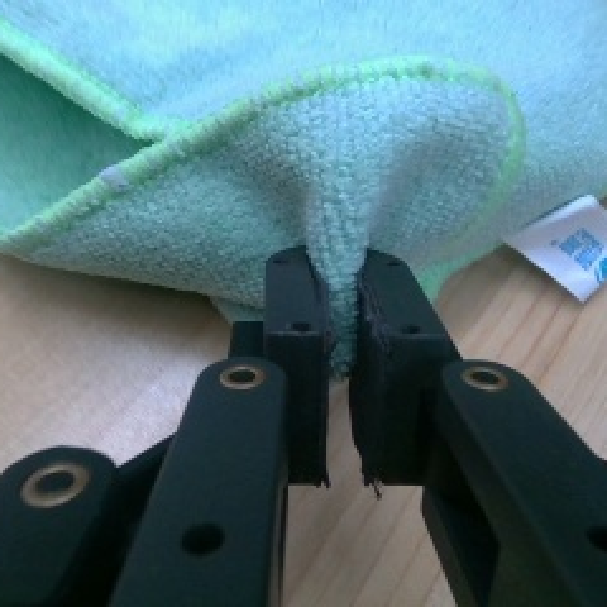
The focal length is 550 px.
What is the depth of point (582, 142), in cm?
12.5
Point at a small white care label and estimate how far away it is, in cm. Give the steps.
Pixel: (572, 244)
Opposite edges: (545, 269), (604, 210)
Apparent span = √((604 - 545)² + (269 - 210)²) = 83 px
Physical span ≈ 2.2 cm
Distance from the camera = focal length · physical span / apparent span = 550 · 2.2 / 83 = 14.6 cm
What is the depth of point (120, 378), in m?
0.130
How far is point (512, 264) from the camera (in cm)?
15.5
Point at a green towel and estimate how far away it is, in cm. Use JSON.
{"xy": [147, 140], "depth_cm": 10.0}
